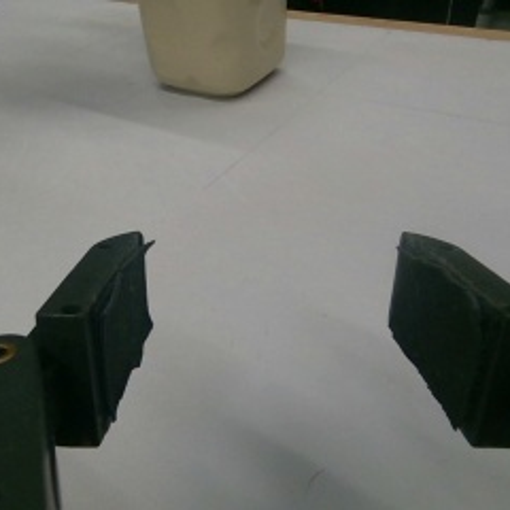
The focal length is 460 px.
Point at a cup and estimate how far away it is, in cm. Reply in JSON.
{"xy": [213, 41], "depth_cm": 28.1}
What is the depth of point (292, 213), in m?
0.212
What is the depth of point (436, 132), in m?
0.258
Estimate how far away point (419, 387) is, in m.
0.141
